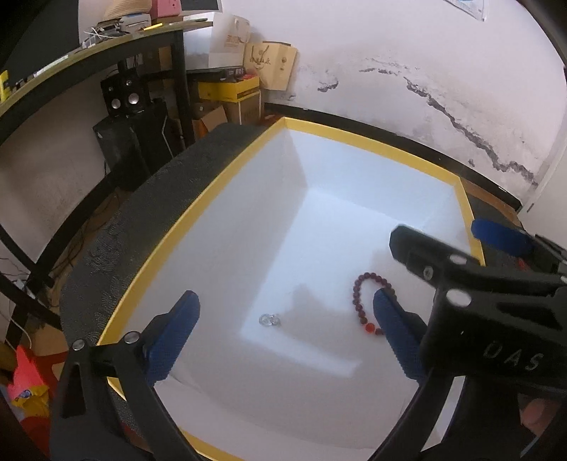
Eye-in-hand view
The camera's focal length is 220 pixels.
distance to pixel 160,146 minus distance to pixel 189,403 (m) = 0.661
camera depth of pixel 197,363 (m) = 0.166
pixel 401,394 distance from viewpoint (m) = 0.149
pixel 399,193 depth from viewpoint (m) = 0.257
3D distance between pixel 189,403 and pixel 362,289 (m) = 0.216
